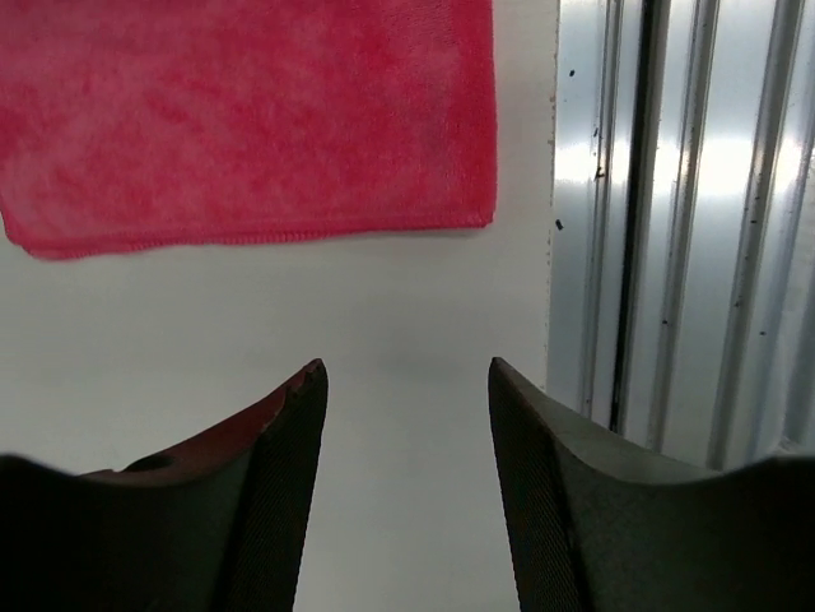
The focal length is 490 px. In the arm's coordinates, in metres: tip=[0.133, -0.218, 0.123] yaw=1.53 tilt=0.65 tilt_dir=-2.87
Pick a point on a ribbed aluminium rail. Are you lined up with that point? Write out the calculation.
Ribbed aluminium rail: pixel (662, 254)
Where the gripper would land if it went straight down: (460, 282)
Error right in the picture ≈ 0.097 m
Error up in the picture ≈ 0.017 m
Picture right, in the arm's axes = (cos(yaw), sin(yaw)) = (cos(1.53), sin(1.53)) = (0.041, 0.999)
Picture up, in the arm's axes = (-sin(yaw), cos(yaw)) = (-0.999, 0.041)
Move = error right * picture right + error up * picture up = 0.097 * (0.041, 0.999) + 0.017 * (-0.999, 0.041) = (-0.013, 0.098) m
New position = tip + move = (0.133, -0.218) + (-0.013, 0.098) = (0.120, -0.120) m
Distance to move = sqrt((-0.013)^2 + 0.098^2) = 0.099 m
Lined up (within 0.02 m)? 0.099 >= 0.02, so no
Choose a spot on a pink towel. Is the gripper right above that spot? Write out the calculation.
Pink towel: pixel (256, 115)
Where the gripper would land if it went straight down: (460, 282)
Error right in the picture ≈ -0.102 m
Error up in the picture ≈ 0.084 m
Picture right, in the arm's axes = (cos(yaw), sin(yaw)) = (cos(1.53), sin(1.53)) = (0.041, 0.999)
Picture up, in the arm's axes = (-sin(yaw), cos(yaw)) = (-0.999, 0.041)
Move = error right * picture right + error up * picture up = -0.102 * (0.041, 0.999) + 0.084 * (-0.999, 0.041) = (-0.088, -0.098) m
New position = tip + move = (0.133, -0.218) + (-0.088, -0.098) = (0.045, -0.316) m
Distance to move = sqrt((-0.088)^2 + (-0.098)^2) = 0.132 m
Lined up (within 0.02 m)? 0.132 >= 0.02, so no
